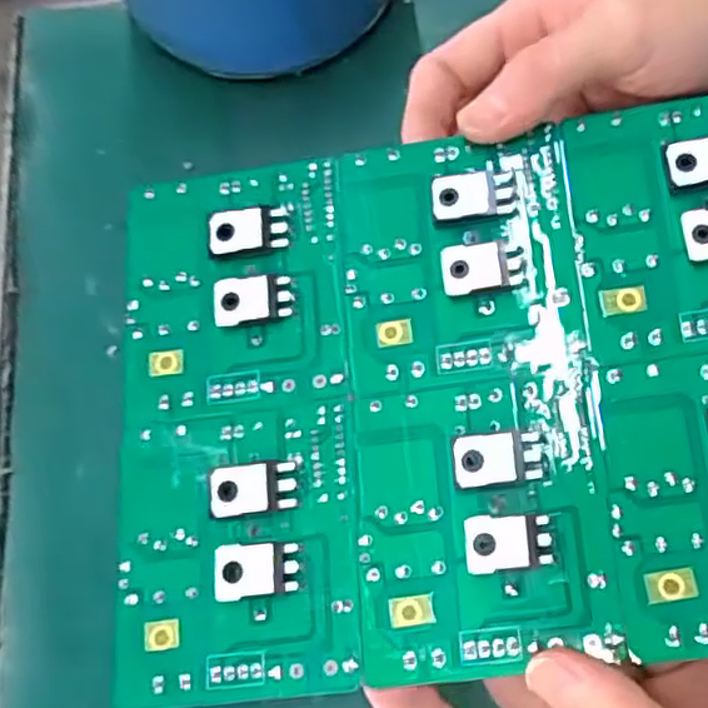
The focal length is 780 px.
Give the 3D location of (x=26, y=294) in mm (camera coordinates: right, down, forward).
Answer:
(-127, -22, 346)

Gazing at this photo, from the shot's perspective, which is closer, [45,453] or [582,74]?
[582,74]

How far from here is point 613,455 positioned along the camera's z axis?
0.685 feet

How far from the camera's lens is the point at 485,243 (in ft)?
0.776

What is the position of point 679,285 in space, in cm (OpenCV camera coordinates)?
(9.6, -2.0, 21.8)

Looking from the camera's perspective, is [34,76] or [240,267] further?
[34,76]

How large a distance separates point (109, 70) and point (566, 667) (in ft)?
1.050

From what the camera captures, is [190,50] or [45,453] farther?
[190,50]

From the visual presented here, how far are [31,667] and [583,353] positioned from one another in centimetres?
21.9

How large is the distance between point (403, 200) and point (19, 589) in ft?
0.640

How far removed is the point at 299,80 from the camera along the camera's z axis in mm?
364

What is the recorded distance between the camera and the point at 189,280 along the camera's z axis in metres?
0.268

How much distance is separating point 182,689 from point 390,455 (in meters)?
0.087

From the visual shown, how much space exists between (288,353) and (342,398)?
0.024m

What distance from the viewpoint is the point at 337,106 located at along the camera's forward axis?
37.2cm

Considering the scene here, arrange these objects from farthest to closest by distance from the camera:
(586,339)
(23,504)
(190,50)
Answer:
(190,50) > (23,504) > (586,339)

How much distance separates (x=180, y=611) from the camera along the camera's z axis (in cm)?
23.4

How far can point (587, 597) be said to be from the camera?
0.200 meters

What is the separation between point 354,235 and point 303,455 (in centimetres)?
7.2

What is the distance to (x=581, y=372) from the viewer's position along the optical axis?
0.219 meters

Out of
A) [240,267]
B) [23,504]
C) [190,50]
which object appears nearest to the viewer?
[240,267]

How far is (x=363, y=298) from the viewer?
248 mm

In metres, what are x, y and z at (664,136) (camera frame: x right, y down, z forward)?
(0.097, -0.068, 0.235)
